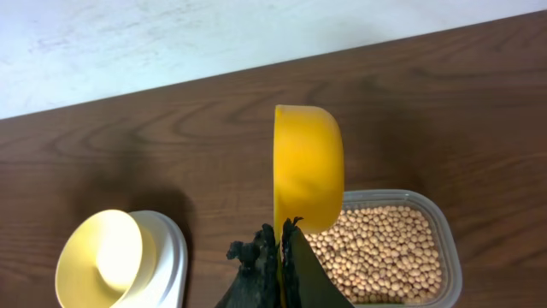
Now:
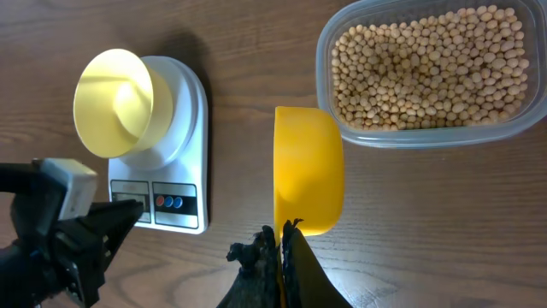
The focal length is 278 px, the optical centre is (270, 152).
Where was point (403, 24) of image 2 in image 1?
[349, 211]
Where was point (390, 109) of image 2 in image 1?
[344, 282]
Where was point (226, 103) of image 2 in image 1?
[204, 258]
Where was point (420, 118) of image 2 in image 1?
[368, 292]
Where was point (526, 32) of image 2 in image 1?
[432, 229]
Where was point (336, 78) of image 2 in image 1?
hidden
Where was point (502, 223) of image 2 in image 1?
out of view
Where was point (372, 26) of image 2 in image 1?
hidden
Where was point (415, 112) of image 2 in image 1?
[364, 287]
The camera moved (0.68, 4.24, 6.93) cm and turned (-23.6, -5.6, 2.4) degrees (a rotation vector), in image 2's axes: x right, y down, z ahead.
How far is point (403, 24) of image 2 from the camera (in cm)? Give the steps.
Same point in image 1: (349, 211)
Lens distortion: small
Corrected for the turn = (349, 211) rotated by (23.6, 5.6, -2.4) degrees = (380, 91)
Disparity in y = 91 - 24 = 67 px
Pixels from centre = 91 - 152 = -61 px
Depth = (focal length * move down - pixels from centre * move ahead) / disparity = (278 * 4.24 - (-61) * 6.93) / 67 = (1178.72 - (-422.73)) / 67 = 1601.45 / 67 = 23.9 cm
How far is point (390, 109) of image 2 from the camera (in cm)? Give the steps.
Same point in image 1: (344, 282)
Lens distortion: small
Corrected for the turn = (344, 282) rotated by (23.6, 5.6, -2.4) degrees = (369, 157)
Disparity in y = 157 - 109 = 48 px
Pixels from centre = 157 - 152 = 5 px
Depth = (focal length * move down - pixels from centre * move ahead) / disparity = (278 * 4.24 - 5 * 6.93) / 48 = (1178.72 - 34.65) / 48 = 1144.07 / 48 = 23.8 cm
